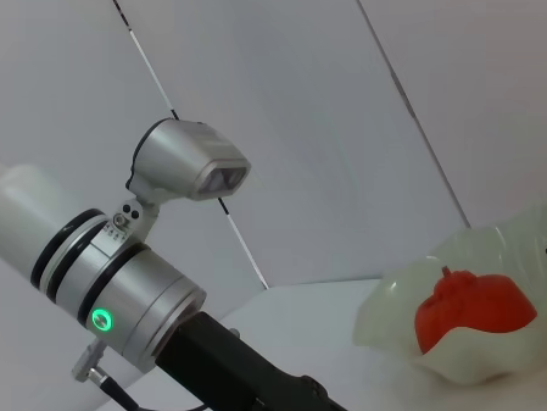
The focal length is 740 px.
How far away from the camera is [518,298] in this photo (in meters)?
0.533

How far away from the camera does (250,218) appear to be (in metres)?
1.002

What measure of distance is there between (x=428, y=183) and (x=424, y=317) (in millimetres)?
203

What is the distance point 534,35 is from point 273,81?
32.9 centimetres

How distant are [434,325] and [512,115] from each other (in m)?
0.194

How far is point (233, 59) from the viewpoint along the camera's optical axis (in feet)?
2.826

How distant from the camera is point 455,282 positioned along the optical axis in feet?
1.785

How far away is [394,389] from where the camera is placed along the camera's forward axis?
1.912 ft

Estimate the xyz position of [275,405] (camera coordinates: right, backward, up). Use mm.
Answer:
(1, -402, -107)

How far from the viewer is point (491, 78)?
1.996 feet

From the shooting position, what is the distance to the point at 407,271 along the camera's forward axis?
25.59 inches

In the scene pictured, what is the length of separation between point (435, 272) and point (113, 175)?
0.479 metres

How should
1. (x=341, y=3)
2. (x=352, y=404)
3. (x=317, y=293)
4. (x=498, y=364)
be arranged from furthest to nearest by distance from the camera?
1. (x=317, y=293)
2. (x=341, y=3)
3. (x=352, y=404)
4. (x=498, y=364)

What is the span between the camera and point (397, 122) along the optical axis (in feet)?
2.338

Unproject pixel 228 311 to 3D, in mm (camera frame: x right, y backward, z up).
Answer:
(-62, -1020, -145)

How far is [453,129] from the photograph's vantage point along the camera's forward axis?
66.4 centimetres

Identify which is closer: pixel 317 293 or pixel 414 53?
pixel 414 53

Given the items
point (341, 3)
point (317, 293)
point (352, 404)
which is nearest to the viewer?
point (352, 404)

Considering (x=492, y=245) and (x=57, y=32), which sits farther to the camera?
(x=57, y=32)

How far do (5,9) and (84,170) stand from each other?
0.221m

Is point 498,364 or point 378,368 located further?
point 378,368

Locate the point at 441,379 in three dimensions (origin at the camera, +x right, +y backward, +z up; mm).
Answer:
(125, -559, -129)

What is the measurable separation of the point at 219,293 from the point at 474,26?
55.2cm
